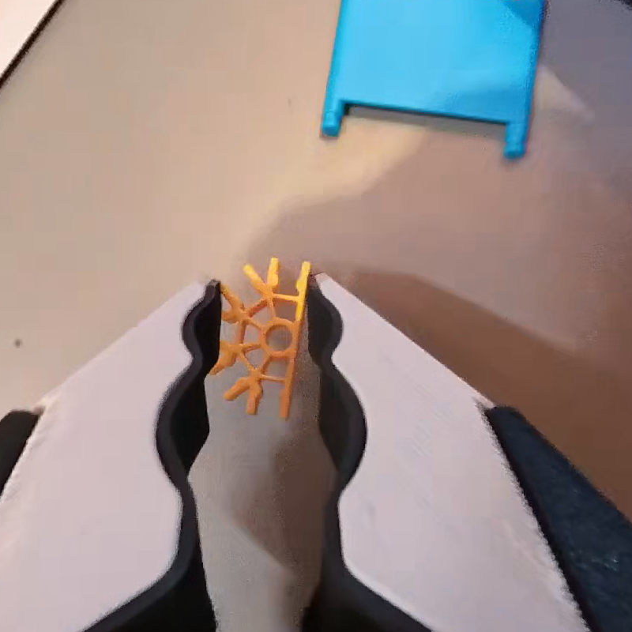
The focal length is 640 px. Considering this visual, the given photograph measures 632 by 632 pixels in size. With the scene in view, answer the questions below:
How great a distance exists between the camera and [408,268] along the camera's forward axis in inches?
7.37

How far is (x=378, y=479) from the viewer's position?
0.269 feet

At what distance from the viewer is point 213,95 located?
19.7cm

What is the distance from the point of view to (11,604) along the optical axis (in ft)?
0.207

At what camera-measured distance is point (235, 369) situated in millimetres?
148

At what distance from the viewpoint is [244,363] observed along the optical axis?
14.6 cm
